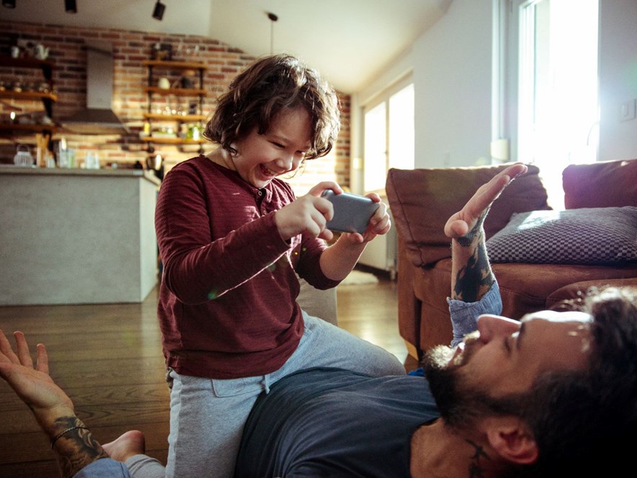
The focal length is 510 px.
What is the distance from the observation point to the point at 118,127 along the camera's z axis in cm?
587

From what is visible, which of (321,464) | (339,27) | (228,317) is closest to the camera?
(321,464)

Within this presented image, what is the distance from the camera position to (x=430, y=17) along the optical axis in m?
4.13

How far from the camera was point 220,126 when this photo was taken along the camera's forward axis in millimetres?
1048

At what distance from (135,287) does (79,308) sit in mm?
386

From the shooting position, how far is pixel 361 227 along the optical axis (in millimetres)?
976

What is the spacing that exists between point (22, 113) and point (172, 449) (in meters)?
6.23

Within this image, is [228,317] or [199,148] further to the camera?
[199,148]

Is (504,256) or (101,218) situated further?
(101,218)

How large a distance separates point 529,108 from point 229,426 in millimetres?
2981

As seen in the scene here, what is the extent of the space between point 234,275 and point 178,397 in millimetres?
351

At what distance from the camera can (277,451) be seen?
0.91m

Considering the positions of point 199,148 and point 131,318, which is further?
point 199,148

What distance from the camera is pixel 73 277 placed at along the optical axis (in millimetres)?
3613

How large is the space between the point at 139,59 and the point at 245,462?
20.6ft

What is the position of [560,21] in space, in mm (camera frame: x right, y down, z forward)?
(1476, -1322, 3083)

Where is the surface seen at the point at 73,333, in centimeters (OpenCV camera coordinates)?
(-129, 50, 271)

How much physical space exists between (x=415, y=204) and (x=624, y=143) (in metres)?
1.23

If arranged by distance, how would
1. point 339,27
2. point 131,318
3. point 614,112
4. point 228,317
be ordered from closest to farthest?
point 228,317, point 614,112, point 131,318, point 339,27

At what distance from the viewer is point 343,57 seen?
18.3 ft

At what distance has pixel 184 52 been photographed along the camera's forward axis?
6.41 metres

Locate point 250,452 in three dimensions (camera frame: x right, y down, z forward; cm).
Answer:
(-13, 41, 98)

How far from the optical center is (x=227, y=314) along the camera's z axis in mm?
1010
